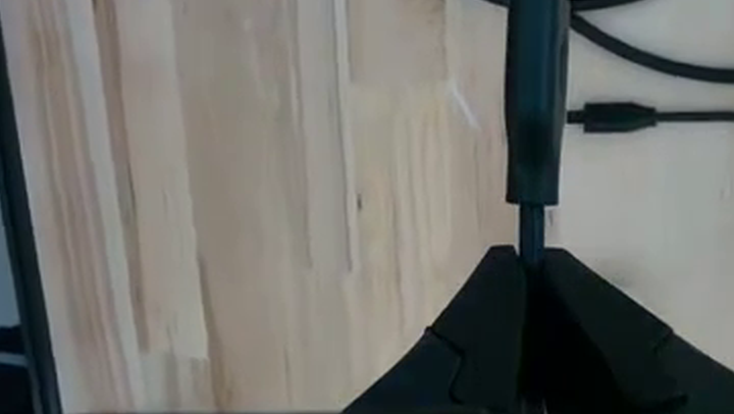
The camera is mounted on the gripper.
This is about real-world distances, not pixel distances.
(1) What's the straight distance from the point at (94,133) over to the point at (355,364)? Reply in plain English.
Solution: Around 7.2 in.
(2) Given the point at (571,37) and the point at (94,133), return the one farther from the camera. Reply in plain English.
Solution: The point at (94,133) is the farther one.
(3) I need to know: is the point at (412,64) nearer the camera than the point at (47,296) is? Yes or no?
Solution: yes
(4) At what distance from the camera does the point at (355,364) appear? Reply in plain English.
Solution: 13.5 in from the camera.
